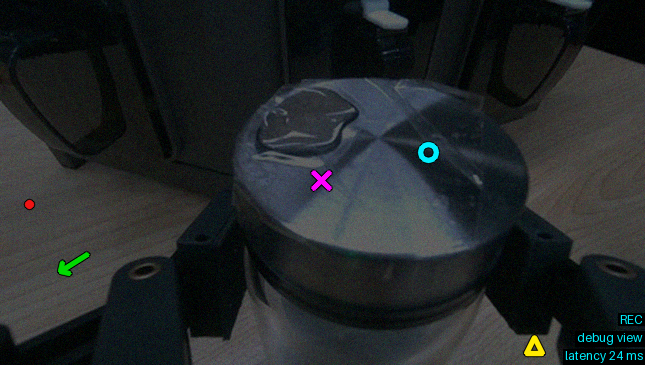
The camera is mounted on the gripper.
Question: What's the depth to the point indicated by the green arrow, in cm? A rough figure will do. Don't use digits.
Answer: Seventeen centimetres.

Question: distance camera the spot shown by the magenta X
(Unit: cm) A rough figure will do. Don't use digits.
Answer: Six centimetres.

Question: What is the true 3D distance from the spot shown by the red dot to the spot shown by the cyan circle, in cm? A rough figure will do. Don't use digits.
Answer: Twenty-five centimetres.

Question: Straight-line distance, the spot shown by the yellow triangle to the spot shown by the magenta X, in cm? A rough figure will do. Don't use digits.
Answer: Fifteen centimetres.

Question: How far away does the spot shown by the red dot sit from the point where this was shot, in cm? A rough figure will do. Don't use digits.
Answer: Twenty-one centimetres.

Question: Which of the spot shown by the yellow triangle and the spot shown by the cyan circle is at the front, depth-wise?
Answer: The spot shown by the cyan circle.

